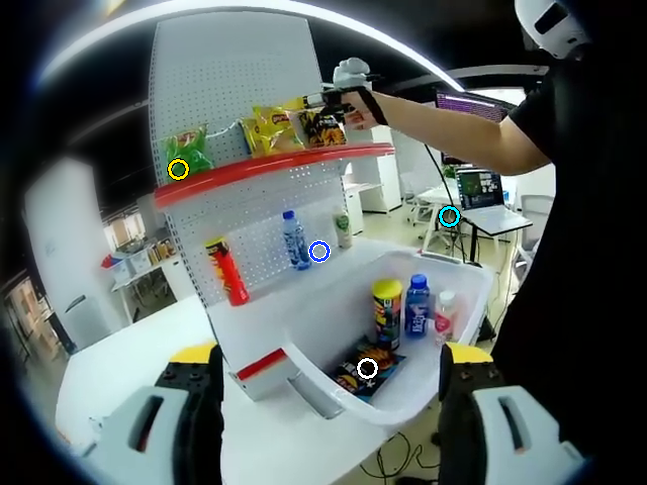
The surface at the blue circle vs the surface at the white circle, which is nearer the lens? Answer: the surface at the white circle
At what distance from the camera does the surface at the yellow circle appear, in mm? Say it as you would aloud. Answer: three hundred thirty-three millimetres
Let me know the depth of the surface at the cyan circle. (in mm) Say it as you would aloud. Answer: two thousand four hundred fourteen millimetres
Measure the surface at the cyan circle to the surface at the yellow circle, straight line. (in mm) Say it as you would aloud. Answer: two thousand seven hundred eighty millimetres
